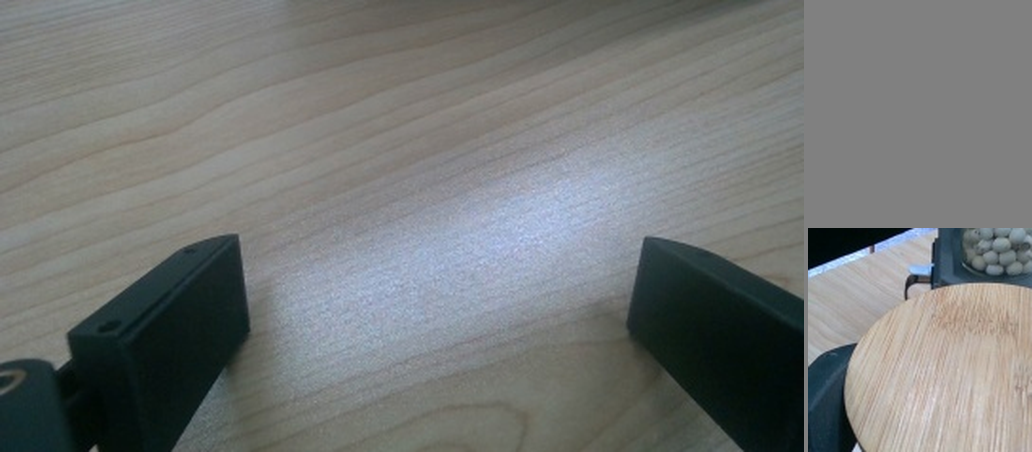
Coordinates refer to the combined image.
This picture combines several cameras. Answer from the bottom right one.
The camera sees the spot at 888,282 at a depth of 46 centimetres.
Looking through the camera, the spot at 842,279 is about 47 centimetres away.
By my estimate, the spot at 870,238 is 145 centimetres from the camera.
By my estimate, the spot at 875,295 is 43 centimetres from the camera.
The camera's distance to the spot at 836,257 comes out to 138 centimetres.
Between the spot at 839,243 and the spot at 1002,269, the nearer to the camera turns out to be the spot at 1002,269.
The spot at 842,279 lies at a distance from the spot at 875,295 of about 6 centimetres.
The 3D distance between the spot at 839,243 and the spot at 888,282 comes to 98 centimetres.
